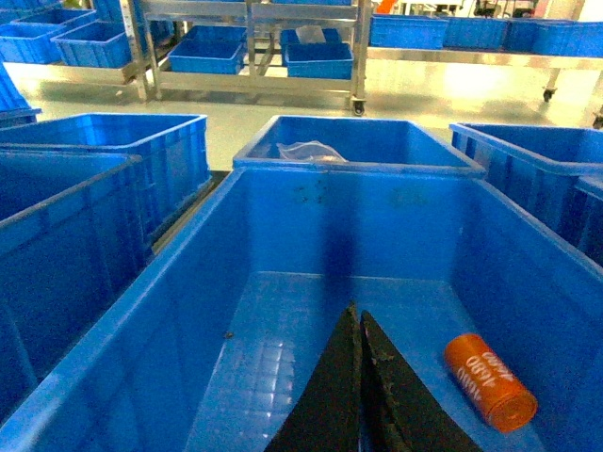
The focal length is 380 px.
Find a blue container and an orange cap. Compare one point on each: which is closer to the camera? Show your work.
Blue container: pixel (72, 249), depth ≈ 39.5 cm
Orange cap: pixel (503, 400), depth ≈ 30.1 cm
Compare the depths: 30.1 < 39.5
Closer to the camera: orange cap
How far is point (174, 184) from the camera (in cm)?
74.6
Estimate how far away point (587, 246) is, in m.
0.478
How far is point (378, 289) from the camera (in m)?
0.519
